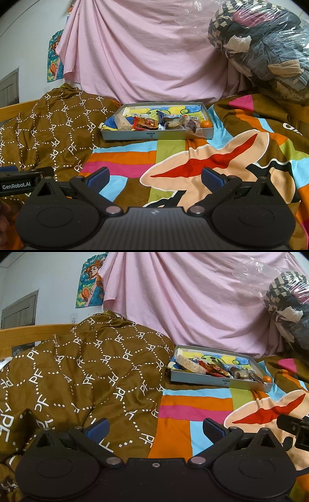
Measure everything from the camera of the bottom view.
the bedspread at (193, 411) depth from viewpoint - 333 millimeters
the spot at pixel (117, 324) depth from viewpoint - 469 millimeters
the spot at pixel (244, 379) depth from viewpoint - 384 millimeters
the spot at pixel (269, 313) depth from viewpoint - 532 millimeters
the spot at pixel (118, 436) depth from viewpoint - 222 millimeters
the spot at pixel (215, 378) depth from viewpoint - 392 millimeters
